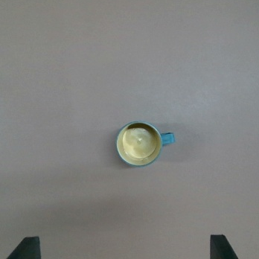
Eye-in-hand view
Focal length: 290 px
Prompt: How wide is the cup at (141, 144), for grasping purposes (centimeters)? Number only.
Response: 9.0

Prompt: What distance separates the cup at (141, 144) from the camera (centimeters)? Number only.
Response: 58.5

